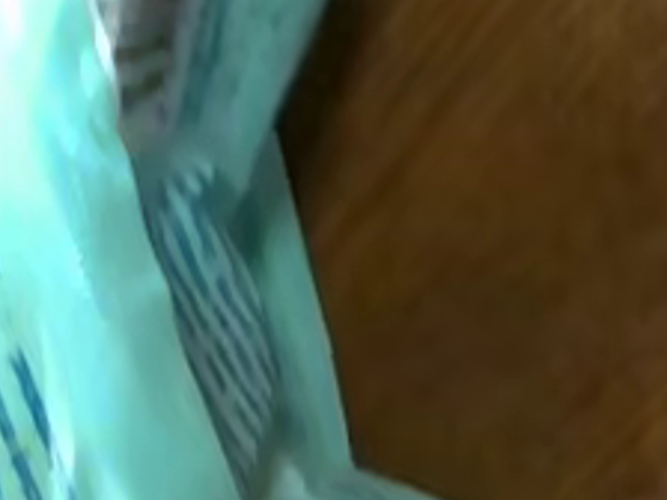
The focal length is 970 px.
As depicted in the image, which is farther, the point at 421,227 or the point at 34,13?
the point at 421,227

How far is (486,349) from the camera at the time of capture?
0.14 metres

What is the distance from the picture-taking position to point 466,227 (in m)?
0.13

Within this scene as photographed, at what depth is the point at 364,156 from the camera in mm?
125

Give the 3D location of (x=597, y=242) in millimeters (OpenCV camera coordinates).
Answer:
(33, -1, 132)

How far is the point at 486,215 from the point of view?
0.13 m

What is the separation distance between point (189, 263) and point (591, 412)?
0.07 metres

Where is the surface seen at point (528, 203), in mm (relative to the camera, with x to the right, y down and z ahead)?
(24, -6, 129)

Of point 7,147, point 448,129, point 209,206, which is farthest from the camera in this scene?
point 448,129

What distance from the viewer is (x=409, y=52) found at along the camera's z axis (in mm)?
121

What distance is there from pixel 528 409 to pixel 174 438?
0.07m

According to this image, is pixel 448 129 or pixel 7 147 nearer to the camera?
pixel 7 147

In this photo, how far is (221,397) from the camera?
0.09 meters

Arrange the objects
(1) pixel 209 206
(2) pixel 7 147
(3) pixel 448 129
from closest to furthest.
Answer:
(2) pixel 7 147, (1) pixel 209 206, (3) pixel 448 129

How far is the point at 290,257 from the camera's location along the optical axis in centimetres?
12.4

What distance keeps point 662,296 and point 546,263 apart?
1.6 centimetres

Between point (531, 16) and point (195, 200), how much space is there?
0.160 feet

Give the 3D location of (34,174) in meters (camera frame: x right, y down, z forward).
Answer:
(-0.025, -0.006, 0.077)

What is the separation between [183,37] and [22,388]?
36 mm

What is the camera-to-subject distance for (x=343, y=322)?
0.13 m

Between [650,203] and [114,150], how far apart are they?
0.08 meters

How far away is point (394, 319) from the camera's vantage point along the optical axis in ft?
0.44
